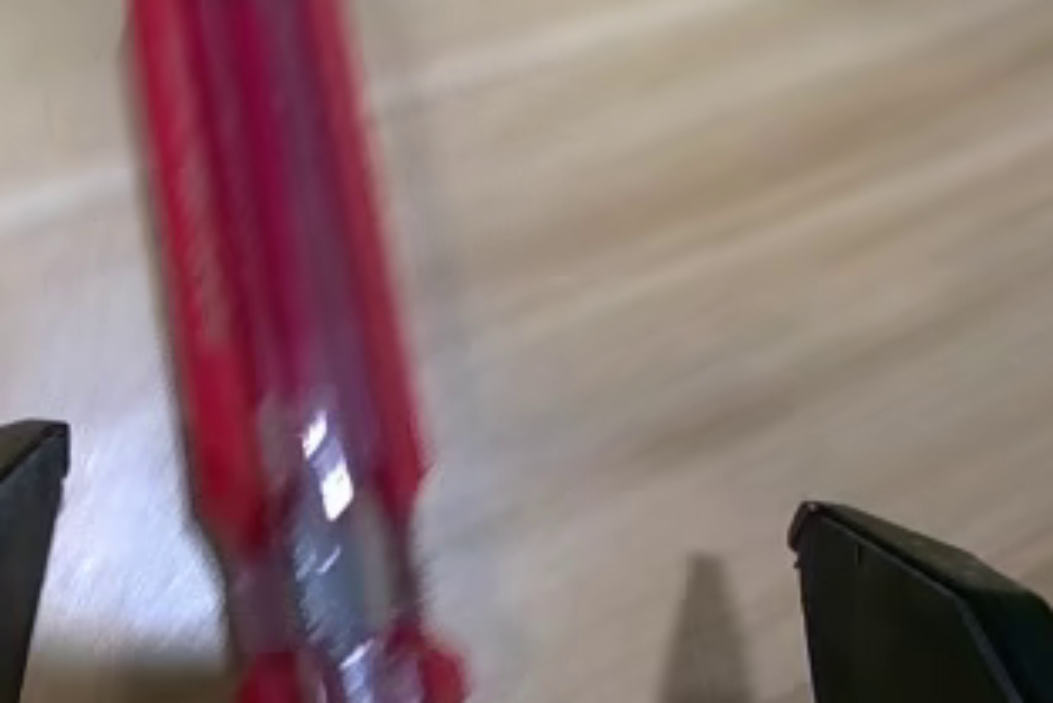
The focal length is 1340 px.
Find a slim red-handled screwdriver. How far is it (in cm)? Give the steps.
Pixel: (264, 186)
Opposite edges: (179, 434), (414, 393)
Span in pixels = sqrt((414 - 179)**2 + (434 - 393)**2) = 239 px
Actual span ~ 2.4 cm
Depth = focal length * actual span / span in pixels = 1340 * 2.4 / 239 = 13.5 cm
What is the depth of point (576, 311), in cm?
15.4
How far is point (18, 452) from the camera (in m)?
0.114
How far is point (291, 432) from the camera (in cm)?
12.9
